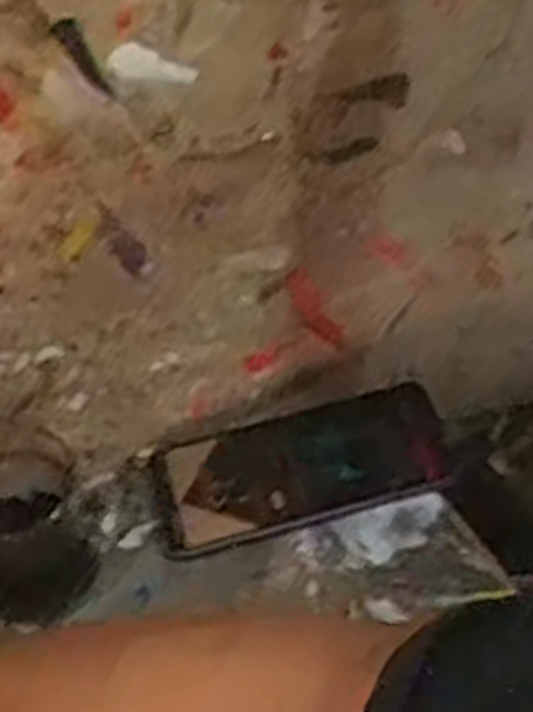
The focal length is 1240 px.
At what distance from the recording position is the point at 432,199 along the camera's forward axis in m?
0.717

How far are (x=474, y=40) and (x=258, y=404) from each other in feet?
0.774

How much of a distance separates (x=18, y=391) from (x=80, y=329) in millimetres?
46

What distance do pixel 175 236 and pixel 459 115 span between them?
0.573ft

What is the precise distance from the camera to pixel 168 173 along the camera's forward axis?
1.989ft

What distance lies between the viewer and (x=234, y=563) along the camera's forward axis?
0.657 meters

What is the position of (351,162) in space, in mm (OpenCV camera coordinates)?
(44, -100, 656)

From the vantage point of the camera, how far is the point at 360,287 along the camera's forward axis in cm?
74.0

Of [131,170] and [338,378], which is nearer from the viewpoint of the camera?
[131,170]

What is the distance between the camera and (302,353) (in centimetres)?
73.1

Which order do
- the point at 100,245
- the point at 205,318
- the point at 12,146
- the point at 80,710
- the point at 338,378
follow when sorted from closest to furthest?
the point at 80,710 < the point at 12,146 < the point at 100,245 < the point at 205,318 < the point at 338,378

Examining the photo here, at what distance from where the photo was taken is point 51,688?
0.407 meters

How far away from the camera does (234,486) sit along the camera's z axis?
2.217 ft

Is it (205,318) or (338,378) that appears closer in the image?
(205,318)

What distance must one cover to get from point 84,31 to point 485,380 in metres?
0.424

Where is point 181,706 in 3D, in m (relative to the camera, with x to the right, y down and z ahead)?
(-0.027, 0.113, 0.392)

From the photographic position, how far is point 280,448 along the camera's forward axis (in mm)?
687

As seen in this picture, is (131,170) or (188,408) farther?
(188,408)

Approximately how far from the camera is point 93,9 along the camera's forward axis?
0.532 meters

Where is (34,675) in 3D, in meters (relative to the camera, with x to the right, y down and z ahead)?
(-0.079, 0.108, 0.412)

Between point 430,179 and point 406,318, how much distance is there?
4.34 inches

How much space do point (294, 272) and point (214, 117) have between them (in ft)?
0.409

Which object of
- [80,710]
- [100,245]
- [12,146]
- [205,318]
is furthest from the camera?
[205,318]
